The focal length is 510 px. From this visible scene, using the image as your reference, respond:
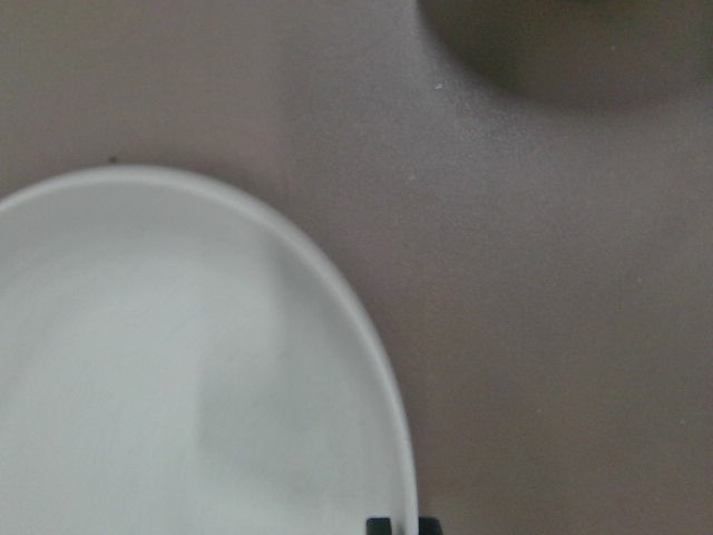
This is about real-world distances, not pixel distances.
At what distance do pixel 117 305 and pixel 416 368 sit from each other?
0.380 ft

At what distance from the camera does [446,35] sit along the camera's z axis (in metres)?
0.198

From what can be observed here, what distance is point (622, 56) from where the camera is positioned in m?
0.187

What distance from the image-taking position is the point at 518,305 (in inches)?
6.99

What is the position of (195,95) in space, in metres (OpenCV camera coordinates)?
(-0.066, -0.069, 0.208)

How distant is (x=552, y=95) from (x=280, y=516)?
7.12 inches

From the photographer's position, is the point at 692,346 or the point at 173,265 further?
the point at 173,265

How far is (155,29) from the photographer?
21.6 centimetres

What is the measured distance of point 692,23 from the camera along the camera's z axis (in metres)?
0.186

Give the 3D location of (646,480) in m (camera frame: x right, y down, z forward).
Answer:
(0.092, 0.069, 0.164)

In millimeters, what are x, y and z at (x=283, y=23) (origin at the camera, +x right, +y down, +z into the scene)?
(-30, -98, 208)

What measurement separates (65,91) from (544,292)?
209mm

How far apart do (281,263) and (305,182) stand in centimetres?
3.3

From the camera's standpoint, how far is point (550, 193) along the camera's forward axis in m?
0.183

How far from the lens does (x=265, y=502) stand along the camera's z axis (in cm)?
18.5

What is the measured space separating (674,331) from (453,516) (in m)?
0.095

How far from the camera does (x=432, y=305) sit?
181mm

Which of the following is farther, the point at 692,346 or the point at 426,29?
the point at 426,29

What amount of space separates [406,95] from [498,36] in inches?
1.63

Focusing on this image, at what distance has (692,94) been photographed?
182 mm
